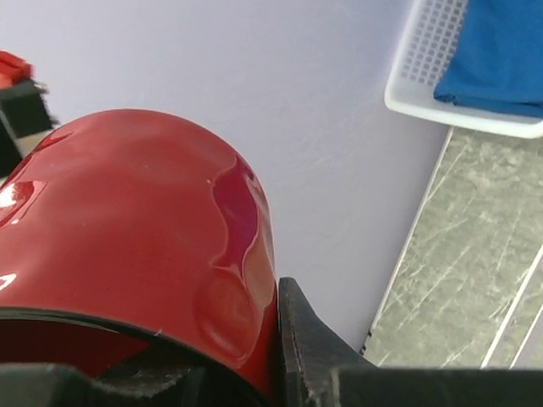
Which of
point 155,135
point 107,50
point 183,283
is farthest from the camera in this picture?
point 107,50

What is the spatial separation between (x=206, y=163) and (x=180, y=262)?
0.126 ft

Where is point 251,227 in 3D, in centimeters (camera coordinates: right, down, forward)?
(-0.5, 0.6, 11.6)

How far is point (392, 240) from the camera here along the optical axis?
0.792 meters

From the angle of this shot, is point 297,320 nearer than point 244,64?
Yes

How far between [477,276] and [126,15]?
0.568m

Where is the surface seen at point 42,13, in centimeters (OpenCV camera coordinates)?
(-28.9, -24.0, 59.1)

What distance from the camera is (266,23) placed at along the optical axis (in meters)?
0.651

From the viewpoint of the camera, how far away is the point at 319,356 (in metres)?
0.080

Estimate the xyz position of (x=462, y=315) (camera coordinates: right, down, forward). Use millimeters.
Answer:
(250, 147, 588)

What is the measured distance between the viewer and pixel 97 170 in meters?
0.108

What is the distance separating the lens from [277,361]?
99 mm

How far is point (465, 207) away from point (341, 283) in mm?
259

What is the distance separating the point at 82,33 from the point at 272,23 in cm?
25.3

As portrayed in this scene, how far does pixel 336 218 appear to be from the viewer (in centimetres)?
75.8

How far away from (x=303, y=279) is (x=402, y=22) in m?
0.433

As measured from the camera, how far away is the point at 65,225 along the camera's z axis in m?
0.092

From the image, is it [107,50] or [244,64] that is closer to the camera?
[107,50]

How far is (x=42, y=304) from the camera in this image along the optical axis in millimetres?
77

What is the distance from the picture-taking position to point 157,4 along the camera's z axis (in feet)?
2.021

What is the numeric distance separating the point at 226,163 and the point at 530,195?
0.510 meters

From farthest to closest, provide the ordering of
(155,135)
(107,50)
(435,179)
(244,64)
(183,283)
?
(435,179) > (244,64) > (107,50) > (155,135) > (183,283)

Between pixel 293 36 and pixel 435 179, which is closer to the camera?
pixel 293 36
